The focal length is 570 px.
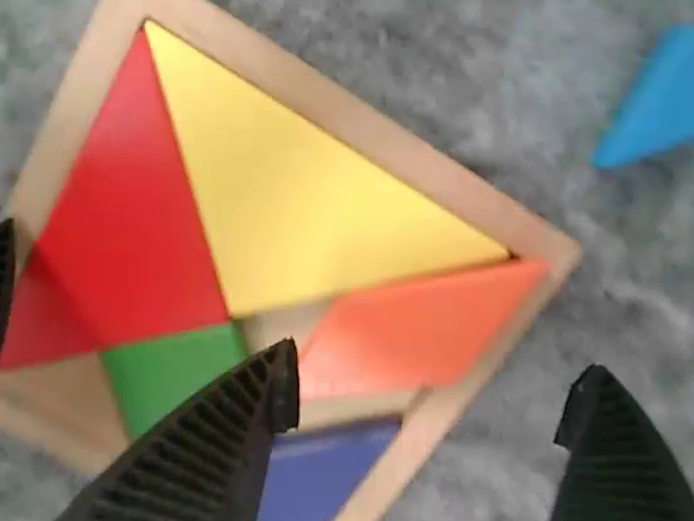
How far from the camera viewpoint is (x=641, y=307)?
0.497ft

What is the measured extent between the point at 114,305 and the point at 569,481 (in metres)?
0.12

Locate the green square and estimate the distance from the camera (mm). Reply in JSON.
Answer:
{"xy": [170, 366], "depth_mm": 156}

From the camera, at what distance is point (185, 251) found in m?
0.15

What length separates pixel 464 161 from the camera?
0.14 meters

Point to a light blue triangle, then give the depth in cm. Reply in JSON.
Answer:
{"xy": [674, 94], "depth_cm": 13.2}

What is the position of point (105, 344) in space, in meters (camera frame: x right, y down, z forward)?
(-0.066, 0.023, 0.156)

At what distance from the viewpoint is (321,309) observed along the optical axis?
151mm

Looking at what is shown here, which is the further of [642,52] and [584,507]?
[642,52]

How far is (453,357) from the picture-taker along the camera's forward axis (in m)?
0.15

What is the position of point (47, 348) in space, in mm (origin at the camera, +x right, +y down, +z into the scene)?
(-82, 24, 157)

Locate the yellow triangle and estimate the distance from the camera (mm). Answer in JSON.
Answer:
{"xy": [309, 195], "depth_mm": 142}

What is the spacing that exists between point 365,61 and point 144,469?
0.10 metres

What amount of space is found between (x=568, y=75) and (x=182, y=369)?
0.12 m

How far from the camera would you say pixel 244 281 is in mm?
149

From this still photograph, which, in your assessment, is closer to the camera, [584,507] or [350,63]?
[584,507]

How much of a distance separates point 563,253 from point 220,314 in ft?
0.29

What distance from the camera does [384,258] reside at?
145 mm

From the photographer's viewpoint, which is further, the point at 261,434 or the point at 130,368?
the point at 130,368

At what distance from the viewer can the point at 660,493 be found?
84mm
